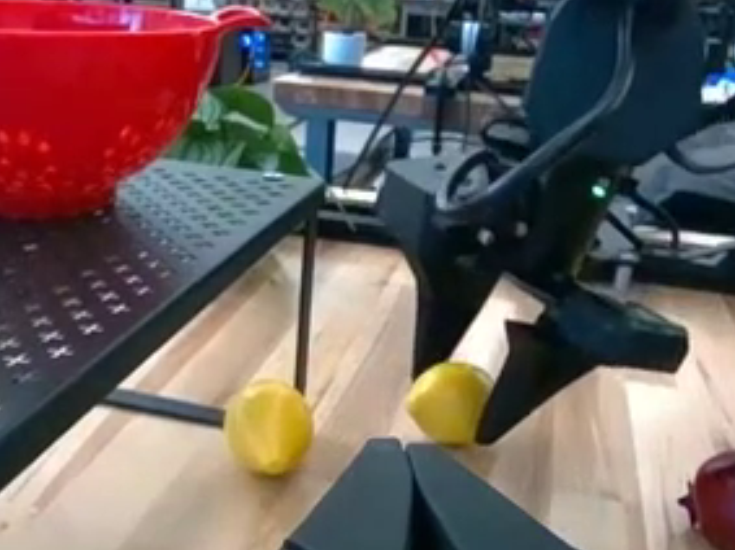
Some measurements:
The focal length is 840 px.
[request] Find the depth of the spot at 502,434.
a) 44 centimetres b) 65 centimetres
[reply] a) 44 centimetres
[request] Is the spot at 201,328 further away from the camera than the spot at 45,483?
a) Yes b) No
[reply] a) Yes
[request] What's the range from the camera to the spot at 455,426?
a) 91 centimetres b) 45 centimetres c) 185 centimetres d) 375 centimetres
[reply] b) 45 centimetres
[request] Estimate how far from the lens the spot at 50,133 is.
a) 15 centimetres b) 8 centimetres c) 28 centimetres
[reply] c) 28 centimetres
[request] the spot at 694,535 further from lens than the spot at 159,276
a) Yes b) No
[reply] a) Yes
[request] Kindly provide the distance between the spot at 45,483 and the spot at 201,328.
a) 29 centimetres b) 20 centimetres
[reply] b) 20 centimetres
